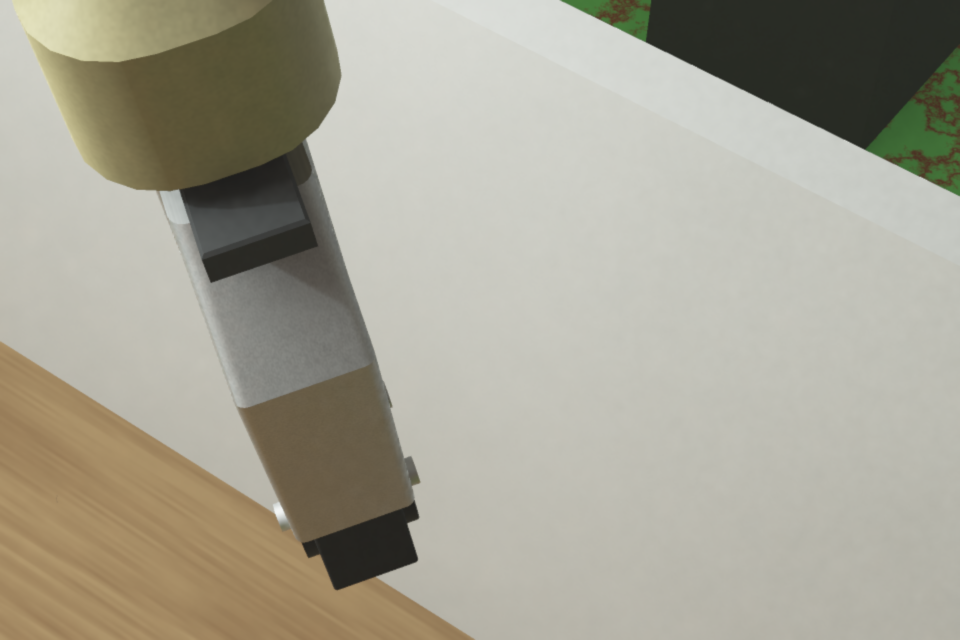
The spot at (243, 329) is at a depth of 28.6 cm.
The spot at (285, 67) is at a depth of 26.3 cm.
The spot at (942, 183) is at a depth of 187.7 cm.
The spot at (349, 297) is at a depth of 28.7 cm.
